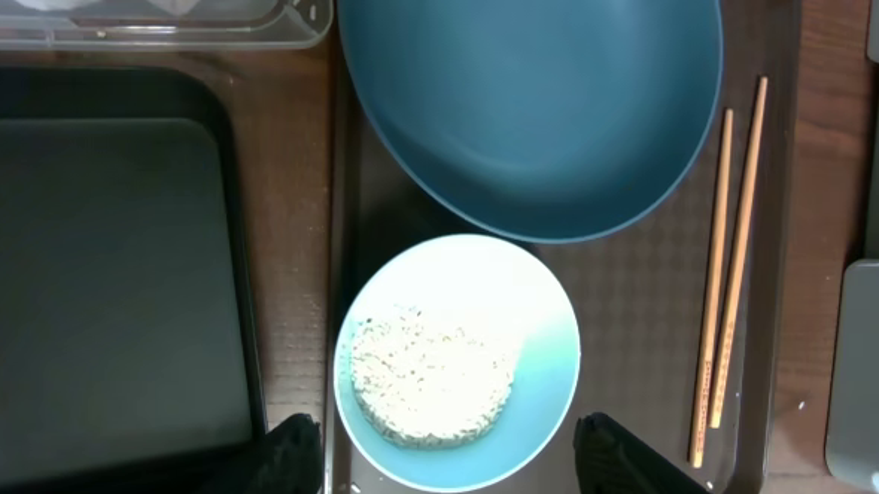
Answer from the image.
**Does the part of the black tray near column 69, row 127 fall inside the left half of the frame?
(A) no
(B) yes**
B

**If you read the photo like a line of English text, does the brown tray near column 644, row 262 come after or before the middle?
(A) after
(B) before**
A

